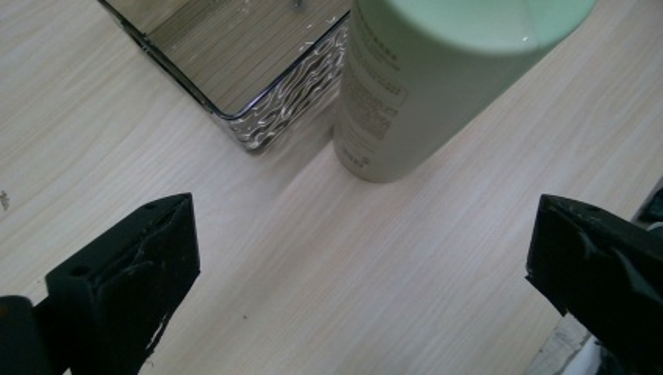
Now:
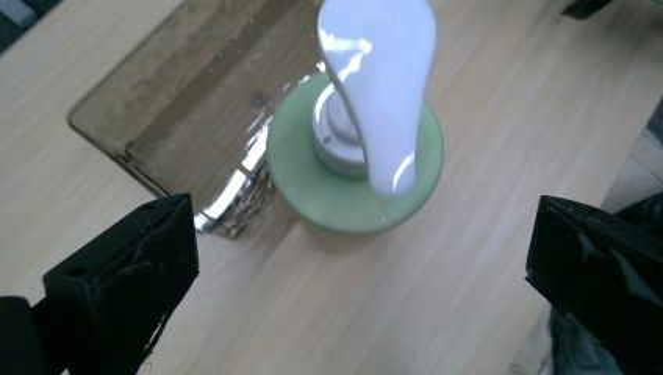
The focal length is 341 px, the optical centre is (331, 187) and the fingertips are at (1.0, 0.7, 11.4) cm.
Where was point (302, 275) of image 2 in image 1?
[330, 202]
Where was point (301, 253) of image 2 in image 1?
[331, 177]
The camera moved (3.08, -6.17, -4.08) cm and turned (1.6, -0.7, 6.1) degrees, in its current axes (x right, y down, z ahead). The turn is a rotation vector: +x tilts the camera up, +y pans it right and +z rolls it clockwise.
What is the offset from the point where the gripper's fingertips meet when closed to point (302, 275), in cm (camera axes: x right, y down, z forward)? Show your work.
In image 1: (330, 202)
Lens distortion: small
Corrected for the turn = (330, 202) rotated by (-1.6, 0.7, -6.1) degrees = (336, 211)
Parallax in y = 211 - 275 = -64 px
Pixels from centre = 211 - 187 = 24 px
Depth = (focal length * move down - pixels from centre * move ahead) / parallax = (341 * (-6.17) - 24 * (-4.08)) / (-64) = (-2103.97 - (-97.92)) / (-64) = -2006.05 / (-64) = 31.3 cm
Right of the camera = (x - centre x) * depth / focal length = (302 - 331) * 31.3 / 341 = -2.7 cm
Down from the camera = (y - centre y) * depth / focal length = (275 - 187) * 31.3 / 341 = 8.1 cm
From the fingertips = (right, down, depth) - fingertips = (-2.7, 8.1, 31.3) - (1.0, 0.7, 11.4) = (-3.7, 7.4, 19.9) cm
Between the fingers? no
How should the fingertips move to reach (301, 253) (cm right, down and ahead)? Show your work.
In image 1: (331, 177)
Lens distortion: small
Corrected for the turn = (331, 177) rotated by (-1.6, 0.7, -6.1) degrees = (335, 186)
Parallax in y = 186 - 253 = -67 px
Pixels from centre = 186 - 187 = -1 px
Depth = (focal length * move down - pixels from centre * move ahead) / parallax = (341 * (-6.17) - (-1) * (-4.08)) / (-67) = (-2103.97 - 4.08) / (-67) = -2108.05 / (-67) = 31.5 cm
Right of the camera = (x - centre x) * depth / focal length = (301 - 331) * 31.5 / 341 = -2.8 cm
Down from the camera = (y - centre y) * depth / focal length = (253 - 187) * 31.5 / 341 = 6.1 cm
From the fingertips = (right, down, depth) - fingertips = (-2.8, 6.1, 31.5) - (1.0, 0.7, 11.4) = (-3.8, 5.4, 20.1) cm
Between the fingers? no
